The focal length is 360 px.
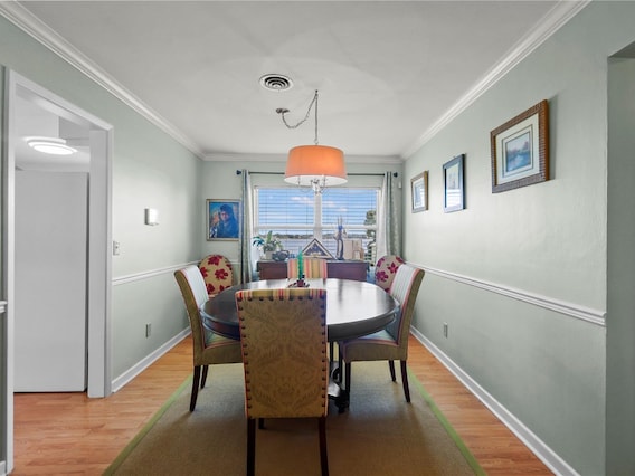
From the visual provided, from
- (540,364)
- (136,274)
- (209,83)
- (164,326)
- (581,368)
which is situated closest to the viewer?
(581,368)

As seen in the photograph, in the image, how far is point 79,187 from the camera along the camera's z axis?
9.50 ft

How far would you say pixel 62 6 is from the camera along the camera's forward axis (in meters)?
1.92

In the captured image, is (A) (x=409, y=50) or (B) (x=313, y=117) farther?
(B) (x=313, y=117)

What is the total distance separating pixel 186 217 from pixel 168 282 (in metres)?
0.96

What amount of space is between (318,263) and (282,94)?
1782 millimetres

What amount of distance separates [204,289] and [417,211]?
2762mm

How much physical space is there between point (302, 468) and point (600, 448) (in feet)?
4.71

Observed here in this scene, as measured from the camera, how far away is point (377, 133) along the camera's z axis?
4085mm

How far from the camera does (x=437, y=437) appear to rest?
218 centimetres

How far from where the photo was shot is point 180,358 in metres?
3.74

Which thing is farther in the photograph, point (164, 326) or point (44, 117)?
point (164, 326)

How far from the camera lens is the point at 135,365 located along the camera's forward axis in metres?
3.27

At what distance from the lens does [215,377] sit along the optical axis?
318 cm

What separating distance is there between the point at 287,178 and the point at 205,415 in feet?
5.93

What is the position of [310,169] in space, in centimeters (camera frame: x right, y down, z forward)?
(-5, -49, 255)

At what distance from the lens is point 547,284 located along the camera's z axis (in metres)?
1.94

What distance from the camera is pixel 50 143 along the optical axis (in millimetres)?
3316

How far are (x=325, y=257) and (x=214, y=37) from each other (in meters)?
3.31

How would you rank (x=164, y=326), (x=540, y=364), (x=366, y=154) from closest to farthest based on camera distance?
(x=540, y=364), (x=164, y=326), (x=366, y=154)

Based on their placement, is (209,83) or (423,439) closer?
(423,439)

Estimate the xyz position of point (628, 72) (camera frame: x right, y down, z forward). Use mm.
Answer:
(1386, -739, 1535)

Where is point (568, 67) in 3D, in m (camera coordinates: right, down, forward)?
(1.29, -0.88, 1.78)
